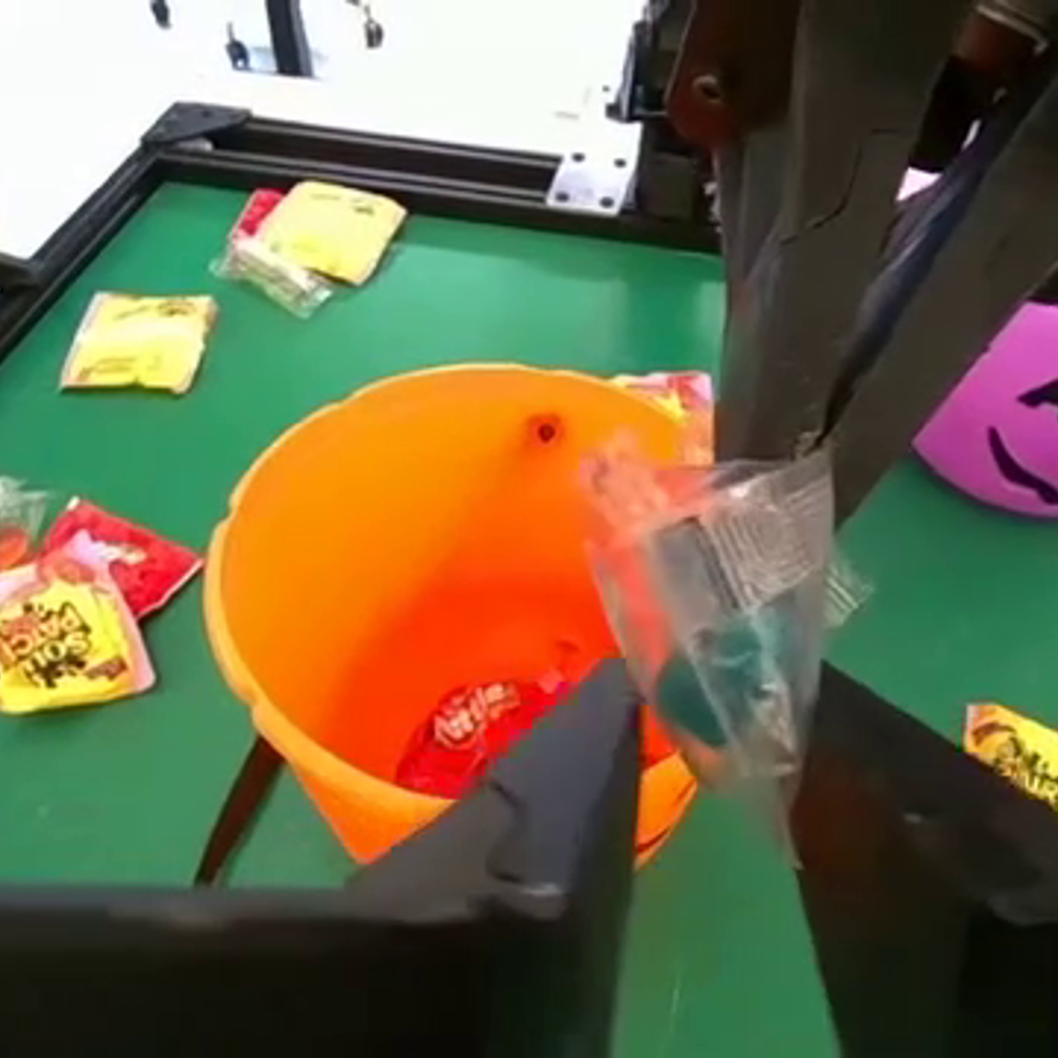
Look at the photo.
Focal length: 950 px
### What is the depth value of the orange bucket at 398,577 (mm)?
Somewhere near 385 millimeters.

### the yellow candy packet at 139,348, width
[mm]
Maybe 76 millimeters.

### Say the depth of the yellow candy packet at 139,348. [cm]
Estimated at 54.0 centimeters.

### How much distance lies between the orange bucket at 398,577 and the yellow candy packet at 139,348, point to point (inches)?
It comes to 10.5 inches.

